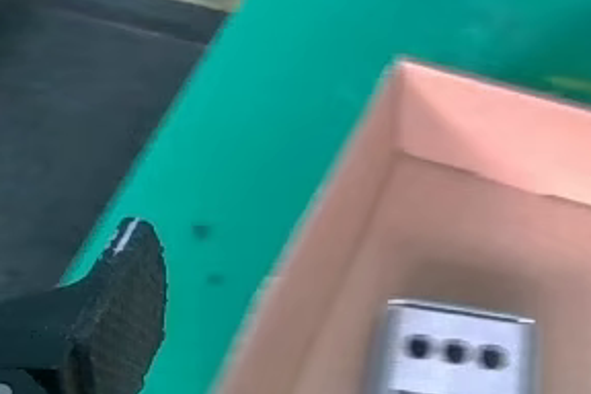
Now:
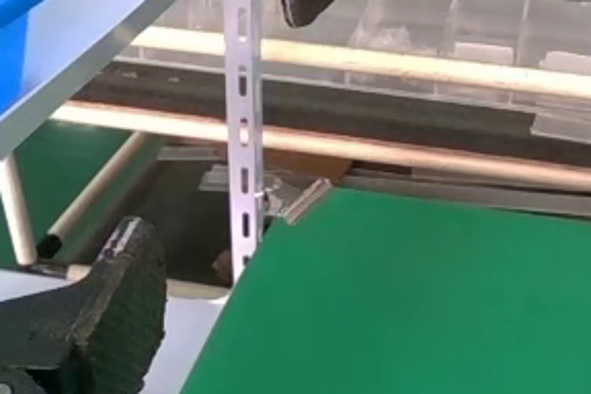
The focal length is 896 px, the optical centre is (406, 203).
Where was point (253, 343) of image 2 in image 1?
out of view
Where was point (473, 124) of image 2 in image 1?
out of view
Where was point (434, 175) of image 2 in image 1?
out of view
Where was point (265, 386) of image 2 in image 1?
out of view
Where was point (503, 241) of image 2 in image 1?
out of view
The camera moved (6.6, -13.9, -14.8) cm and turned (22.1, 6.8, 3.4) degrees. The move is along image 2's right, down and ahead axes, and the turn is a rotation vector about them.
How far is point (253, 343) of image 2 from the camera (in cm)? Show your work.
Match in image 1: out of view, so can't triangulate
Depth by eye ≈ 67.6 cm
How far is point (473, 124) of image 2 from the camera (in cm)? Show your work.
Match in image 1: out of view, so can't triangulate
Depth by eye ≈ 102.4 cm
